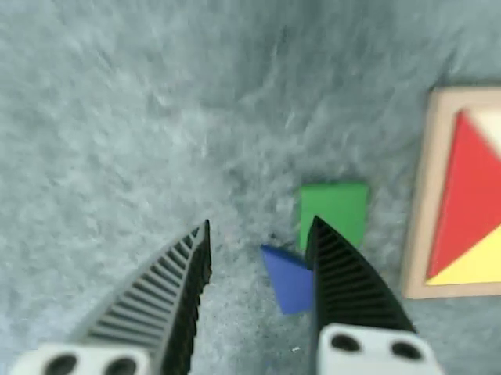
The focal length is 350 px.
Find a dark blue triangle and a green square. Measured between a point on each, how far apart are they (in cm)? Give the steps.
Dark blue triangle: pixel (289, 276), depth ≈ 19.9 cm
Green square: pixel (333, 212), depth ≈ 18.6 cm
Gap in the image plane ≈ 4.3 cm
Depth gap = 19.9 - 18.6 = 1.3 cm
Straight-line distance = √(gap in the image plane² + depth gap²) = √(4.3² + 1.3²) = 4.5 cm
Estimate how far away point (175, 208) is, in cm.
19.4
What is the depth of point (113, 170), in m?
0.186
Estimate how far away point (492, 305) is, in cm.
22.5
